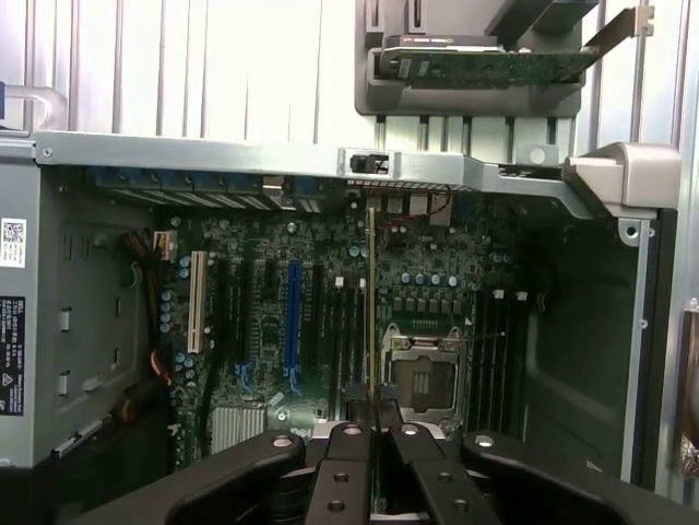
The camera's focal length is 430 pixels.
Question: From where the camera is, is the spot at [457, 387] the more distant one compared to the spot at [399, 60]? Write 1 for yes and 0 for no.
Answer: 1

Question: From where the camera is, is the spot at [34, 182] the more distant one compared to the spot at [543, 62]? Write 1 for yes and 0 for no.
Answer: 0

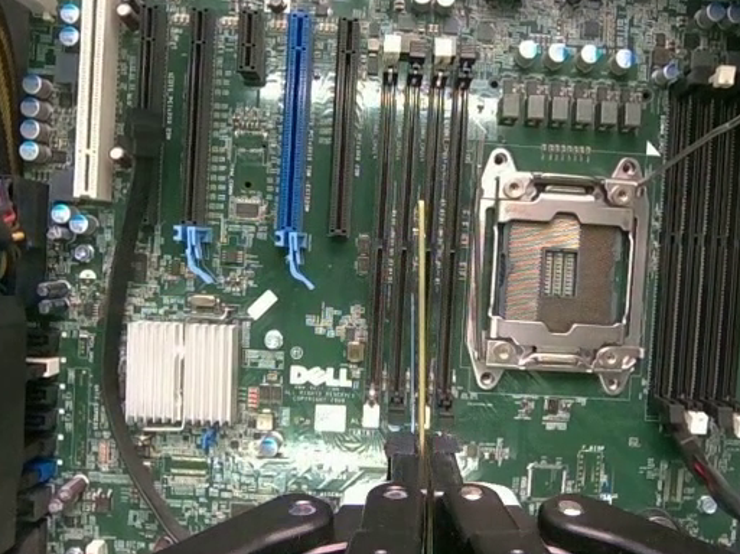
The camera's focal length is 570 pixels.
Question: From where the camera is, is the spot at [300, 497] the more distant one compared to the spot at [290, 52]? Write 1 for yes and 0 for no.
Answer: 0

